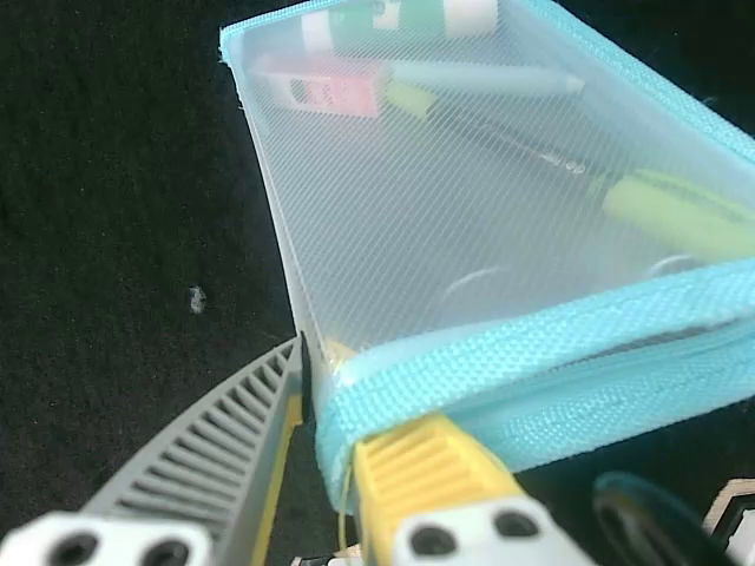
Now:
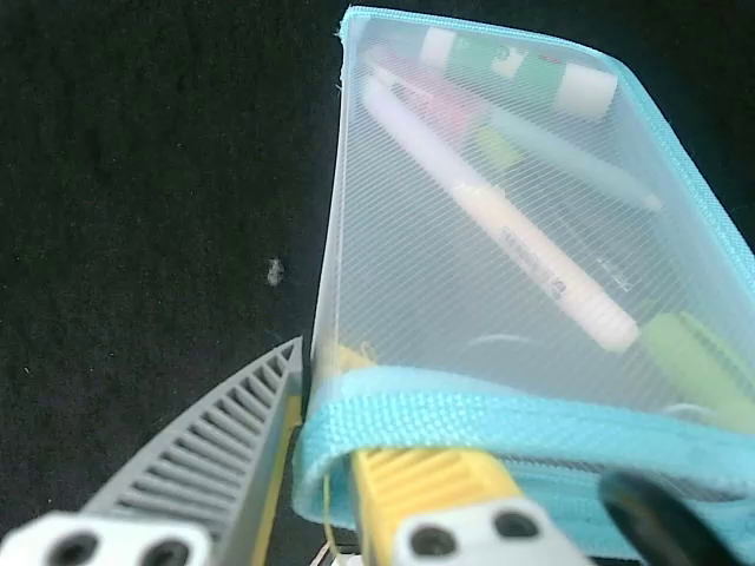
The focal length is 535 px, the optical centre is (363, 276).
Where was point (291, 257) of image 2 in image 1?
[212, 282]
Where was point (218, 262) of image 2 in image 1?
[141, 298]
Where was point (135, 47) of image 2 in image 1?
[25, 101]
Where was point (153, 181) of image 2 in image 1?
[64, 228]
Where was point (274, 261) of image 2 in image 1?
[195, 289]
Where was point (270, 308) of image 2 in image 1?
[200, 335]
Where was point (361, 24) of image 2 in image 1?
[238, 41]
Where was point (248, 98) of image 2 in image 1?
[143, 133]
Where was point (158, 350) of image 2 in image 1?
[97, 394]
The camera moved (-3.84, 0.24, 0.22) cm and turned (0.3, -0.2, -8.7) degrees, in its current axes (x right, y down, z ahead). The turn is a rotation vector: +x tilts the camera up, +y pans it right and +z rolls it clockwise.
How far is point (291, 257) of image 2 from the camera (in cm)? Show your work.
Match in image 1: (212, 282)
Lens distortion: small
Corrected for the turn = (212, 282) rotated by (-0.3, 0.2, 8.7) degrees = (215, 262)
Shift in x = 215 − 291 = -76 px
Pixels from centre = 215 − 363 = -148 px
Depth = (focal length × move right − pixels from centre × move ahead) ÷ shift = (535 × (-3.84) − (-148) × 0.22) ÷ (-76) = (-2054.4 − (-32.56)) ÷ (-76) = -2021.84 ÷ (-76) = 26.6 cm
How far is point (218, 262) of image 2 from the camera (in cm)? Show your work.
Match in image 1: (141, 298)
Lens distortion: small
Corrected for the turn = (141, 298) rotated by (-0.3, 0.2, 8.7) degrees = (142, 267)
Shift in x = 142 − 218 = -76 px
Pixels from centre = 142 − 363 = -221 px
Depth = (focal length × move right − pixels from centre × move ahead) ÷ shift = (535 × (-3.84) − (-221) × 0.22) ÷ (-76) = (-2054.4 − (-48.62)) ÷ (-76) = -2005.78 ÷ (-76) = 26.4 cm
